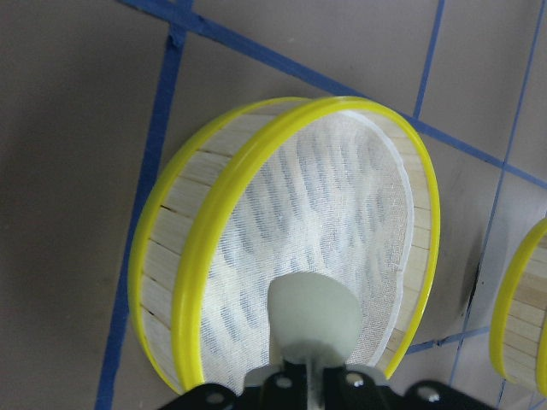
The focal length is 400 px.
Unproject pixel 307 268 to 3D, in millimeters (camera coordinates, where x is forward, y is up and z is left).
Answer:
(279, -45, -21)

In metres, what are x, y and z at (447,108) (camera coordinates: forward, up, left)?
(0.406, 0.098, -0.175)

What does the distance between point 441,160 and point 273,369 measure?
35.8 cm

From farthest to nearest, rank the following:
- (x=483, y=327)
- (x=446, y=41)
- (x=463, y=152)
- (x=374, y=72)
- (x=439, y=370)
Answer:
(x=483, y=327), (x=439, y=370), (x=463, y=152), (x=446, y=41), (x=374, y=72)

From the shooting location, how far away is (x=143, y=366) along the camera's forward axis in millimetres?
237

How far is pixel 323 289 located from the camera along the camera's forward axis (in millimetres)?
149

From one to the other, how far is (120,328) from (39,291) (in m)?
0.049

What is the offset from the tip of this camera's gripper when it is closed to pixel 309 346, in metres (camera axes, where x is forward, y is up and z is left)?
(-0.031, 0.012, 0.001)

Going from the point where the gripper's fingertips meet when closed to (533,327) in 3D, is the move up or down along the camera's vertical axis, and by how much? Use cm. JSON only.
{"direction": "down", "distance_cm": 7.8}

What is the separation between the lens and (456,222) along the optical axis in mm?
467

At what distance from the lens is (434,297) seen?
0.467m

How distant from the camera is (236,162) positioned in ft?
0.604

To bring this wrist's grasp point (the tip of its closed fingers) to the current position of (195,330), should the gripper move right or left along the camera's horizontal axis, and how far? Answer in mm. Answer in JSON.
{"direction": "left", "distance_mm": 50}

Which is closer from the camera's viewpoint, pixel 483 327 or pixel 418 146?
pixel 418 146

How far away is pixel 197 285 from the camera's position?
6.96 inches

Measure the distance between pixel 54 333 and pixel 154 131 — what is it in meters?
0.116

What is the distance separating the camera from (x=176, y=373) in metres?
0.192

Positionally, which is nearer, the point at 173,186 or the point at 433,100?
the point at 173,186

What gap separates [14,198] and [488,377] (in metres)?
0.717

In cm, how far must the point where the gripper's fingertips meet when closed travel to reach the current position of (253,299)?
9.3

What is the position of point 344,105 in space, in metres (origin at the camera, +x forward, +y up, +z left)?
(0.218, 0.055, -0.037)

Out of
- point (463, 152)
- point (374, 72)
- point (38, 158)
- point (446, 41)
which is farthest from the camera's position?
point (463, 152)

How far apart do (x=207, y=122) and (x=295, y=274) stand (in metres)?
0.119

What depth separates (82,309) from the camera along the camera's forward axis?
20.8 centimetres

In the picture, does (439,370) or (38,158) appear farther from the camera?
(439,370)

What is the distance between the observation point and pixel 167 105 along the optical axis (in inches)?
8.54

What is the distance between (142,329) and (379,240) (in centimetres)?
19.7
